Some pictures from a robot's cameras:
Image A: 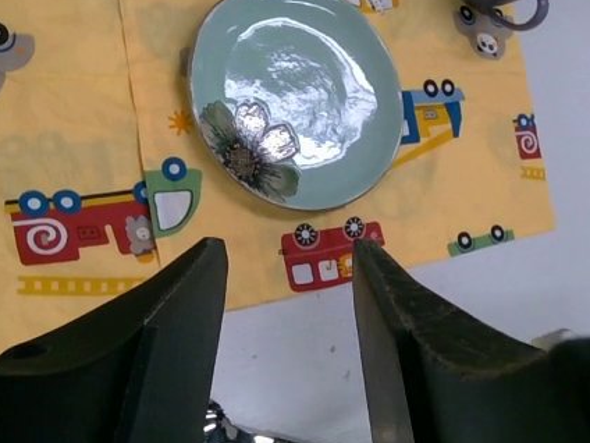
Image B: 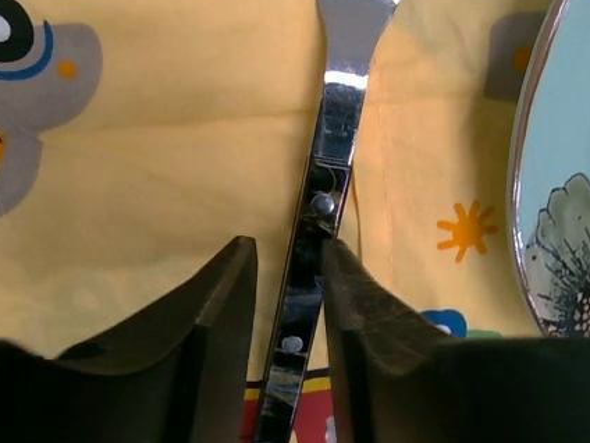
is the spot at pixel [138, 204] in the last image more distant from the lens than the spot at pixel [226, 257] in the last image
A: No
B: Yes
B
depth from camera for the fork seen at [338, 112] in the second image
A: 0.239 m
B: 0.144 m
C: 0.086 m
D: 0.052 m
B
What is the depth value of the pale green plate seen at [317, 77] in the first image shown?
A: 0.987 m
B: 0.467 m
B
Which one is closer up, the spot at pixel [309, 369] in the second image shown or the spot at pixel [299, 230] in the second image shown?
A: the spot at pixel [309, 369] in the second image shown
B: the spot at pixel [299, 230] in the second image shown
B
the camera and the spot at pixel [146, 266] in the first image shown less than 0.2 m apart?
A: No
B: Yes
A
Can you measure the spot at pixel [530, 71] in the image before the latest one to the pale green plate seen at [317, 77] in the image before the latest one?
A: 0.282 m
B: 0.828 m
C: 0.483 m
A
